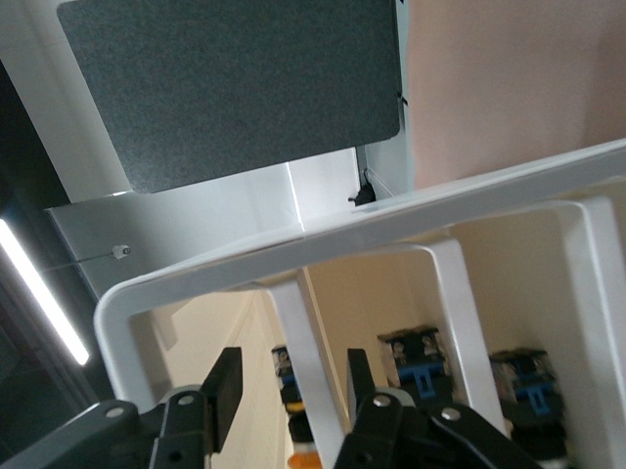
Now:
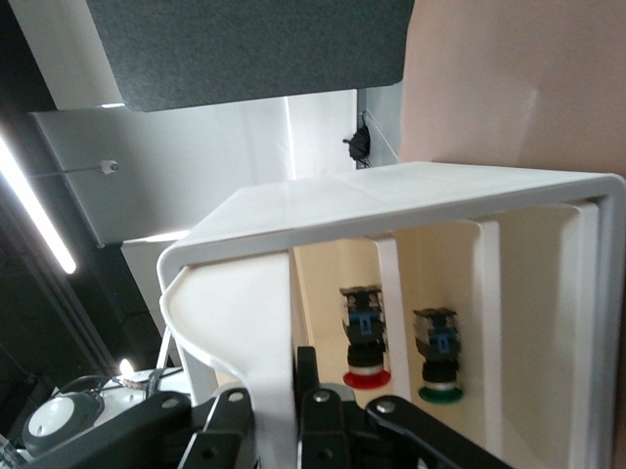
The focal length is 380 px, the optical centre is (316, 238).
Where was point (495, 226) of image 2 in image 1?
[604, 203]
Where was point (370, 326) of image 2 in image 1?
[431, 384]
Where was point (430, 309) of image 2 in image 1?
[504, 352]
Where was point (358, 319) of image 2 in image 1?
[412, 374]
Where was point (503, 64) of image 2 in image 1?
[533, 40]
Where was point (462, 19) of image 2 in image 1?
[468, 14]
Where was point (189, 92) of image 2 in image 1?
[193, 169]
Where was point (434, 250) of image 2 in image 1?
[497, 268]
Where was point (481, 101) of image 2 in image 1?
[510, 93]
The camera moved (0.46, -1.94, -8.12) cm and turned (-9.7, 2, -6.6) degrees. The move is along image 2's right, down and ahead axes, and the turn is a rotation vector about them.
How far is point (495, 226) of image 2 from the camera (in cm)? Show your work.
Match in image 1: (604, 203)
Lens distortion: small
Without the rotation = (604, 203) rotated by (9.7, -2, 6.6) degrees = (596, 171)
Shift in x = 596 - 495 = 101 px
Pixels from centre = 596 - 316 = 280 px
Depth = (focal length * move right - pixels from centre * move ahead) / shift = (380 * 0.46 - 280 * (-8.12)) / 101 = (174.8 - (-2273.6)) / 101 = 2448.4 / 101 = 24.2 cm
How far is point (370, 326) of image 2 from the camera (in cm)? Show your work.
Match in image 1: (431, 384)
Lens distortion: small
Without the rotation = (431, 384) rotated by (9.7, -2, 6.6) degrees = (398, 324)
Shift in x = 398 - 370 = 28 px
Pixels from centre = 398 - 316 = 82 px
Depth = (focal length * move right - pixels from centre * move ahead) / shift = (380 * 0.46 - 82 * (-8.12)) / 28 = (174.8 - (-665.84)) / 28 = 840.64 / 28 = 30.0 cm
